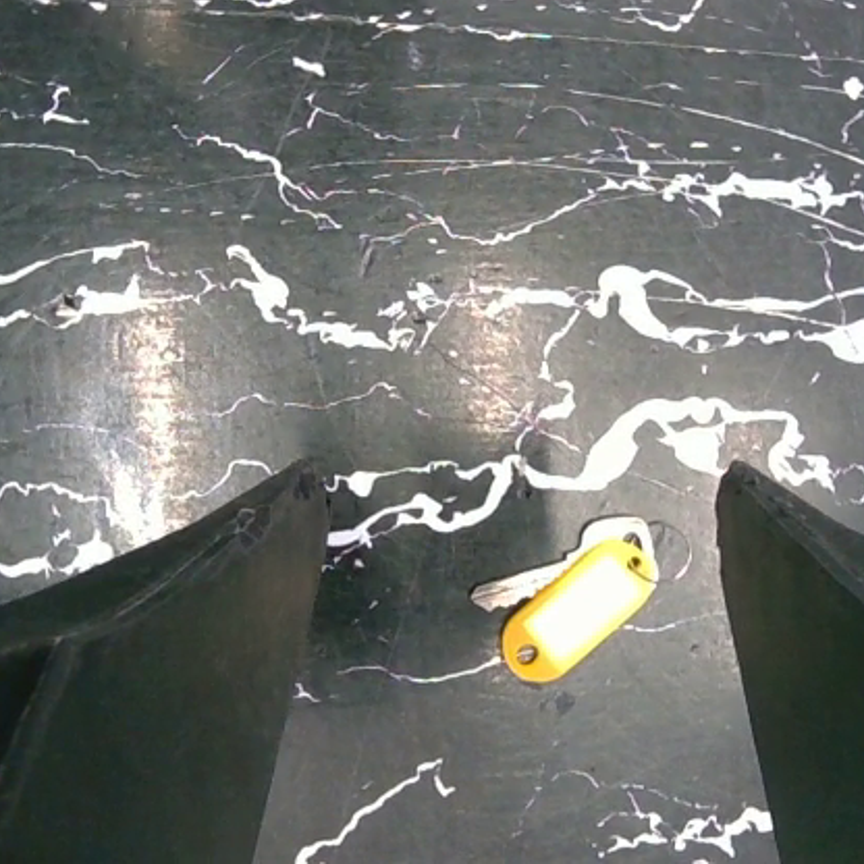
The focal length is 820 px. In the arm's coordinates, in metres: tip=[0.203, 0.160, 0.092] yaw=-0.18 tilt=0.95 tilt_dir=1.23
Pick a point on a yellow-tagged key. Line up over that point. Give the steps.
Yellow-tagged key: at (611, 582)
Going straight down, the gripper lands at: (457, 462)
Error right in the image ≈ 0.044 m
Error up in the image ≈ -0.034 m
Image right, in the arm's axes = (cos(yaw), sin(yaw)) = (cos(-0.18), sin(-0.18)) = (0.984, -0.179)
Image up, in the arm's axes = (-sin(yaw), cos(yaw)) = (0.179, 0.984)
Move = error right × image right + error up × image up = 0.044 × (0.984, -0.179) + (-0.034) × (0.179, 0.984) = (0.037, -0.041) m
Goal = tip + move = (0.203, 0.160) + (0.037, -0.041) = (0.240, 0.119) m
Length of the move = √(0.037² + (-0.041)²) = 0.055 m
Lined up before moving (within 0.02 m)? 0.055 ≥ 0.02, so no
